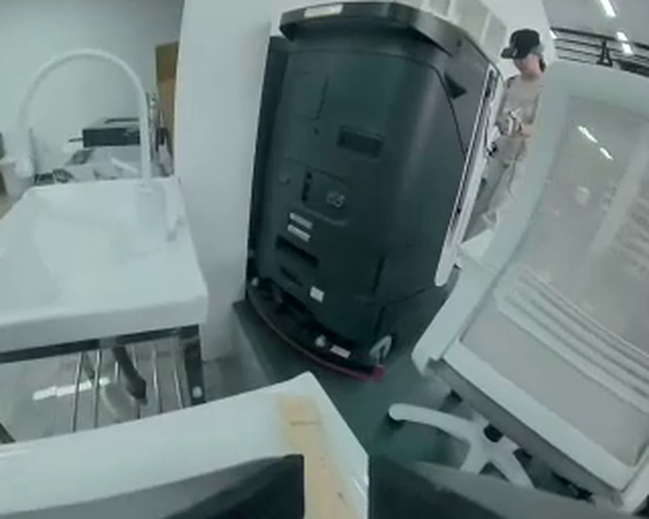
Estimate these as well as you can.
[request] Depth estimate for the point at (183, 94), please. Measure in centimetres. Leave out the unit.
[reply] 85.1
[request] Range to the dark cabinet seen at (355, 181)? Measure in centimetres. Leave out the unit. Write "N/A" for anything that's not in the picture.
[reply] 75.3
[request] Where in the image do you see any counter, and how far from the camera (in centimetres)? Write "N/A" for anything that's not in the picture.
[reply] (126, 455), 21.5 cm
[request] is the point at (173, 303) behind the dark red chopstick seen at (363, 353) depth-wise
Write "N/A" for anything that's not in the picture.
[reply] N/A
